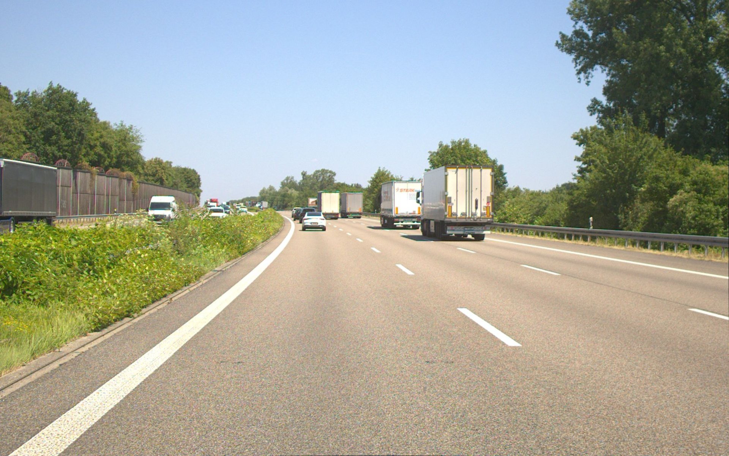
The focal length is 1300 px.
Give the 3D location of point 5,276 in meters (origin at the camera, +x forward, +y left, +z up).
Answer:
(16.04, 4.39, -0.65)

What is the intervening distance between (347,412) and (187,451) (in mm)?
1939

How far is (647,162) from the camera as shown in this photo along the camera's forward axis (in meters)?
70.1

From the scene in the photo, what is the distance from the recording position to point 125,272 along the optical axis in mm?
22414

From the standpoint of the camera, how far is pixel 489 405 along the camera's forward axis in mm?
10552

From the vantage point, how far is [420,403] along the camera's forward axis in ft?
34.9

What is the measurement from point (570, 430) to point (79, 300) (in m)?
9.19

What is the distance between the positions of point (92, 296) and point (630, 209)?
56806 mm

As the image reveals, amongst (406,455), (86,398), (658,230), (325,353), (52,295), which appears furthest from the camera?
(658,230)

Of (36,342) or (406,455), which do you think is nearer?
(406,455)

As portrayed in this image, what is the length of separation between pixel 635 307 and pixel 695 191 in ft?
124

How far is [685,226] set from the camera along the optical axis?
190 ft

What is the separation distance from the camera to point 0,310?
1483 cm

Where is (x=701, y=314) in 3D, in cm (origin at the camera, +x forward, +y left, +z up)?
(2030, -529, -141)

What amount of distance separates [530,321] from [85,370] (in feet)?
26.7

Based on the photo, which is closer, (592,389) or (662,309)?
(592,389)

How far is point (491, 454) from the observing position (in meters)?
8.35

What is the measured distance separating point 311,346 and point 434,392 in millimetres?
4067

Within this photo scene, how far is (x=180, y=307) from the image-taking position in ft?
68.8

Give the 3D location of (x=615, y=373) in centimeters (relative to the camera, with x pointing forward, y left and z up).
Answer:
(1273, -248, -146)

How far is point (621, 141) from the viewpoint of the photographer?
71.5 metres

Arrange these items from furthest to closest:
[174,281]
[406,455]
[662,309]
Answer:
[174,281]
[662,309]
[406,455]

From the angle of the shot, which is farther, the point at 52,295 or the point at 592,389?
the point at 52,295
